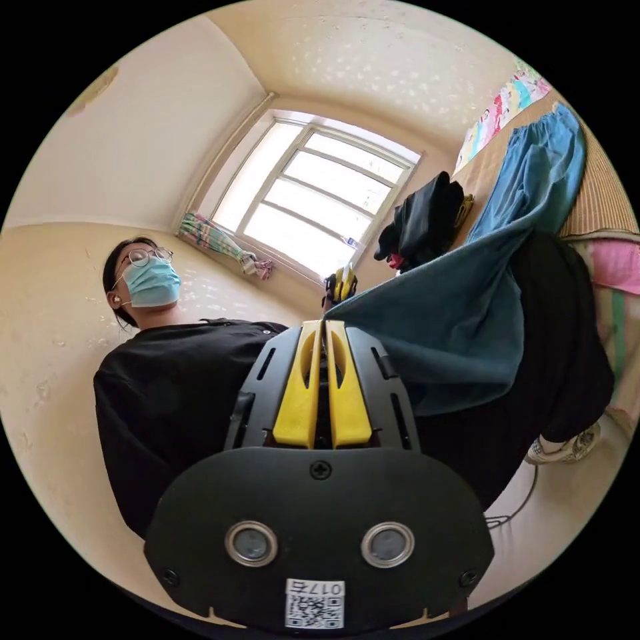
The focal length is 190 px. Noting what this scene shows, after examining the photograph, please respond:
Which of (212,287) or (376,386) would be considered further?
(212,287)

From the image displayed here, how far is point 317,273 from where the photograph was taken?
202.1 centimetres

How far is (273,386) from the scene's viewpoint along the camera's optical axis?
0.075 meters

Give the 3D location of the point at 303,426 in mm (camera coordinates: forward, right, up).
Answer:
(62, -6, -36)

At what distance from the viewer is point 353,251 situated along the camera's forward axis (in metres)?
1.916

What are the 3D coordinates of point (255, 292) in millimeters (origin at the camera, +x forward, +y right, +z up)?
(1810, -646, 346)

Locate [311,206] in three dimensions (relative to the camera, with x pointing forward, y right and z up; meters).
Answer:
(1.931, -0.096, 1.412)

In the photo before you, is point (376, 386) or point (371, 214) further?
point (371, 214)

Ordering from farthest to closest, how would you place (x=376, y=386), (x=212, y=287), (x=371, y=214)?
1. (x=371, y=214)
2. (x=212, y=287)
3. (x=376, y=386)

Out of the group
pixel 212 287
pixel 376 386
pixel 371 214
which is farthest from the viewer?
pixel 371 214

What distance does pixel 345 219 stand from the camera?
188.8 centimetres

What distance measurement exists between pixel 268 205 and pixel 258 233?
390 millimetres

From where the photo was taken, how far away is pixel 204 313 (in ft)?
3.229

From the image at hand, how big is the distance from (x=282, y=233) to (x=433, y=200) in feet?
6.054

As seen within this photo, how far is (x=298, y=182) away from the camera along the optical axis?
6.186ft

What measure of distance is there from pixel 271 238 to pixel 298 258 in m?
0.454

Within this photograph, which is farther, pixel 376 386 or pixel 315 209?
pixel 315 209

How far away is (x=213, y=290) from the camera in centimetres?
130.8

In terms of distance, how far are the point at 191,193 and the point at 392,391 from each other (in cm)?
312.6

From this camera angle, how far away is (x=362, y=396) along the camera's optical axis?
0.072 metres

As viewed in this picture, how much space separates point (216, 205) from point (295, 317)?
2.112m

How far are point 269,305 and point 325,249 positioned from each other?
0.898 metres

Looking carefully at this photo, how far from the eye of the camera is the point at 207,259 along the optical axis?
185.9 centimetres
